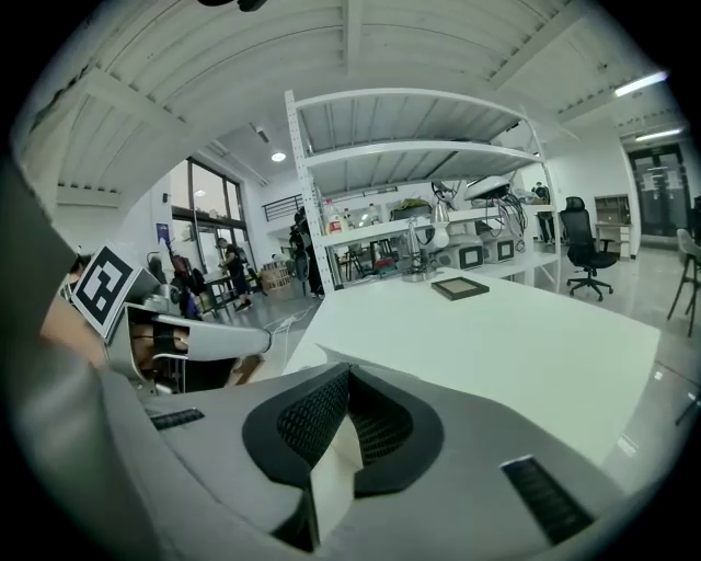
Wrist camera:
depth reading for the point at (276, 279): 482 centimetres
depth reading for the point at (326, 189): 113 centimetres
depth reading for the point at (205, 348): 10 centimetres
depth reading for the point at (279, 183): 516 centimetres
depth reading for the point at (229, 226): 443 centimetres
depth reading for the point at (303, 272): 235 centimetres
